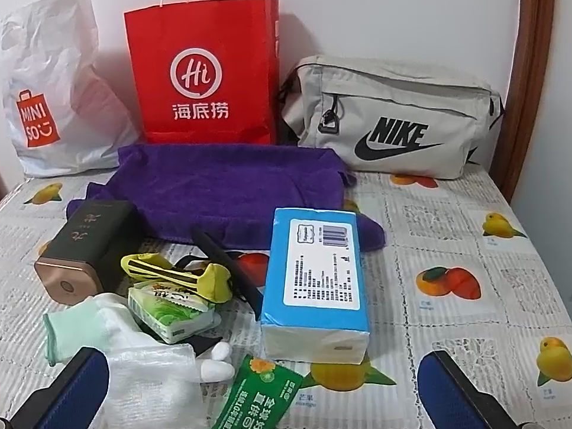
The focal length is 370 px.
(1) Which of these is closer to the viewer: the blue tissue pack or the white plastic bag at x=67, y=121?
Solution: Looks like the blue tissue pack.
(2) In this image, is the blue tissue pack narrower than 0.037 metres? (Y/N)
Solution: N
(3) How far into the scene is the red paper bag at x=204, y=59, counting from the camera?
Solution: Its depth is about 0.501 metres.
